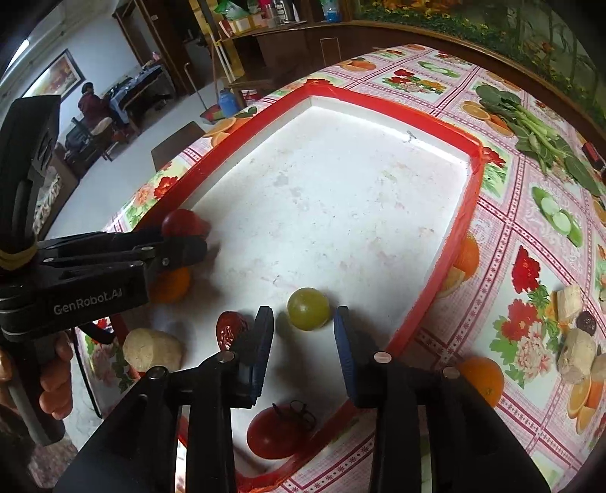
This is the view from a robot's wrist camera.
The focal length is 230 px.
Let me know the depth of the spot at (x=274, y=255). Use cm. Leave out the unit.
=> 15.5
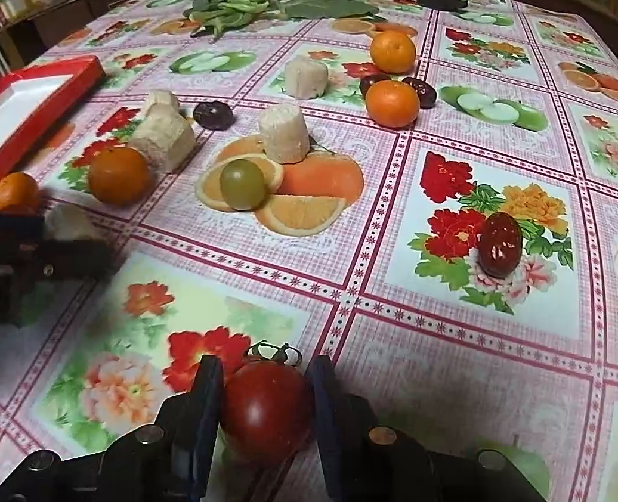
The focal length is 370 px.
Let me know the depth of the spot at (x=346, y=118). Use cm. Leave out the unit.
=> 22.4
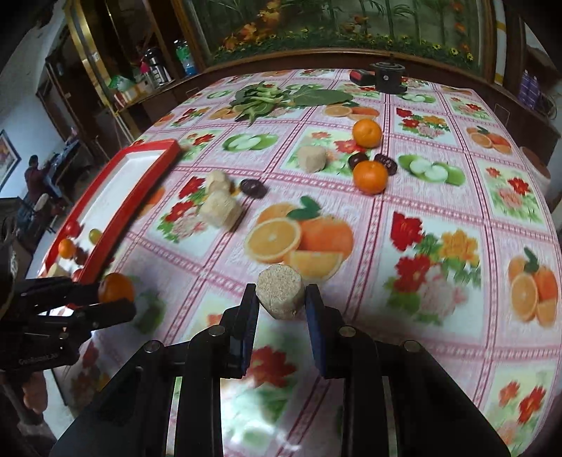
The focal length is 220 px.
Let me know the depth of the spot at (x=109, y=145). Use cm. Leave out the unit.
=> 234.3
